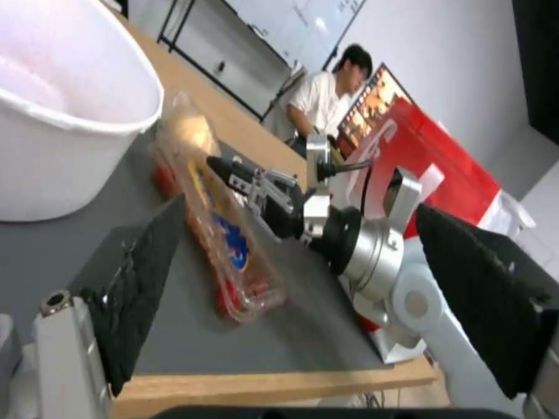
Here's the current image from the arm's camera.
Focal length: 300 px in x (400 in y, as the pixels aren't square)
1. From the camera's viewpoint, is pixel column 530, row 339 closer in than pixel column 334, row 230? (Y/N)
Y
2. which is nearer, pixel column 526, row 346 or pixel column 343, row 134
pixel column 526, row 346
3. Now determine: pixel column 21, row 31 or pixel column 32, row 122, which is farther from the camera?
pixel column 21, row 31
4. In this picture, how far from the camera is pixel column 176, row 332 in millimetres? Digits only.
257
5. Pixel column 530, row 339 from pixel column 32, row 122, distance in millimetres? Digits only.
240
